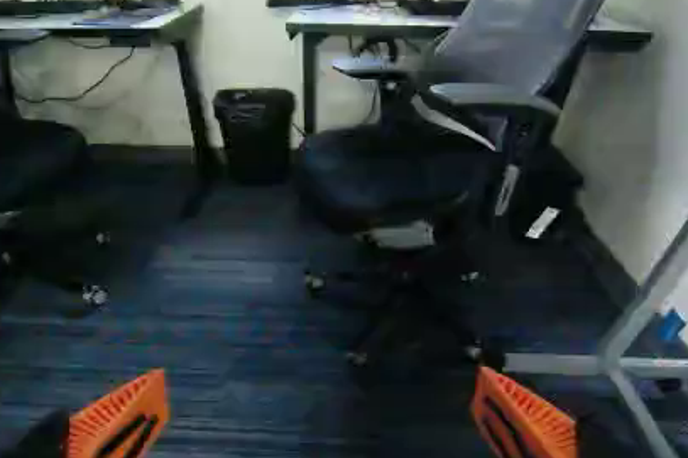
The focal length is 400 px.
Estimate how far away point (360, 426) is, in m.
1.07
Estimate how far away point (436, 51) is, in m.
1.10
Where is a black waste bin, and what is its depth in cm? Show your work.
Location: (252, 115)
Edges: (254, 88), (254, 183)
Size in the image = 183 - 88 = 95 px
Real size ~ 44.2 cm
Depth = focal length * real size / size in the image = 400 * 44.2 / 95 = 186.1 cm
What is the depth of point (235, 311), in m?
1.39
